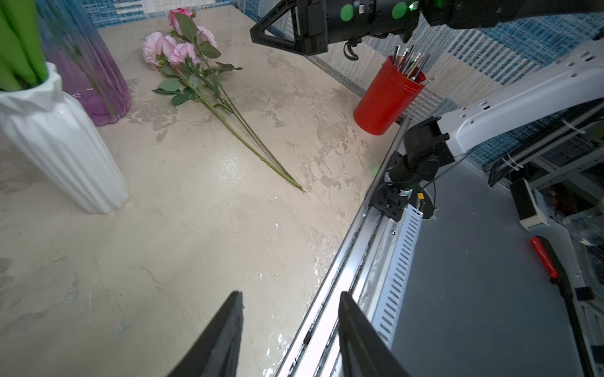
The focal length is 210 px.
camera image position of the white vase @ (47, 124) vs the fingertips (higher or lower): Higher
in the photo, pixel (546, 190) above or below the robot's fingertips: Above
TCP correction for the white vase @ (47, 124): Left by 212 mm, then up by 48 mm
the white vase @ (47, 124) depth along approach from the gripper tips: 122 mm
